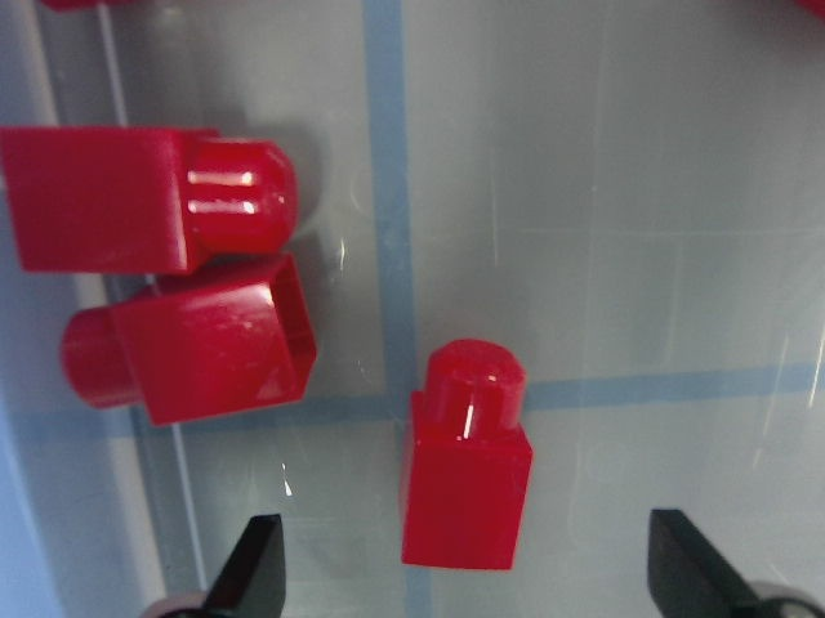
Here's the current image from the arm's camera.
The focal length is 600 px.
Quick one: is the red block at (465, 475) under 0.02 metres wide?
No
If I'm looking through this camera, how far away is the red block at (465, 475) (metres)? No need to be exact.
0.15 metres
